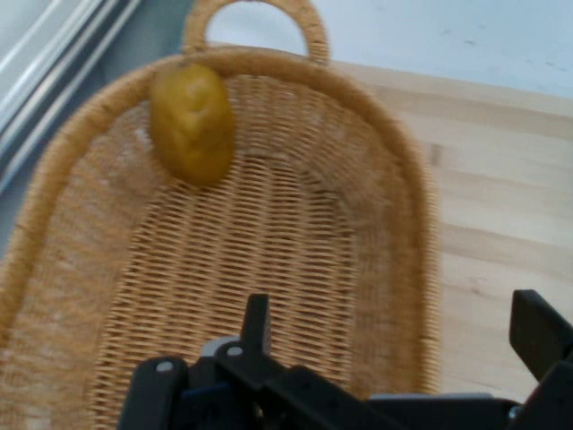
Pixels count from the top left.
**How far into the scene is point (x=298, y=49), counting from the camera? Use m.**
~0.519 meters

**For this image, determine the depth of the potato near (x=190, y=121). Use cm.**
~36.5 centimeters

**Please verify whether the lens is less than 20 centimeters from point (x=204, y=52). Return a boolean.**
false

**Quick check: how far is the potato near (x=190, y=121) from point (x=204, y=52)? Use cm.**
~6.5 centimeters

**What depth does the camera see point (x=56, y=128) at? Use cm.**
~61.7 centimeters

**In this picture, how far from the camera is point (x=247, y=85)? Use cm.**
~41.7 centimeters

